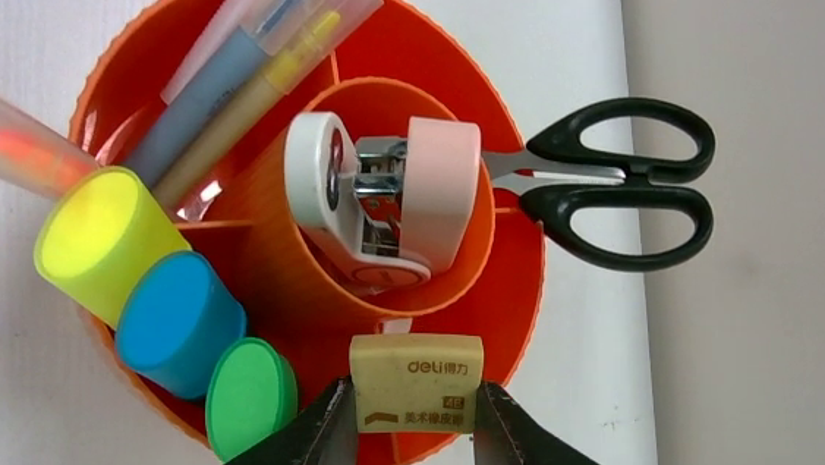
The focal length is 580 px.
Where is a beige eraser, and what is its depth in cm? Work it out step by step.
Position in the image: (416, 380)
Opposite edges: (353, 382), (479, 382)
Apparent size = 479 - 353 = 126 px
Physical size ≈ 2.9 cm
Depth = focal length * physical size / apparent size = 580 * 2.9 / 126 = 13.3 cm
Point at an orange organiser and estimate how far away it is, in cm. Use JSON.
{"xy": [378, 82], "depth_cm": 14.6}
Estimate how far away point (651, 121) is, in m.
0.38
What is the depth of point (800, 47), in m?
0.31
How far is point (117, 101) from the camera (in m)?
0.15
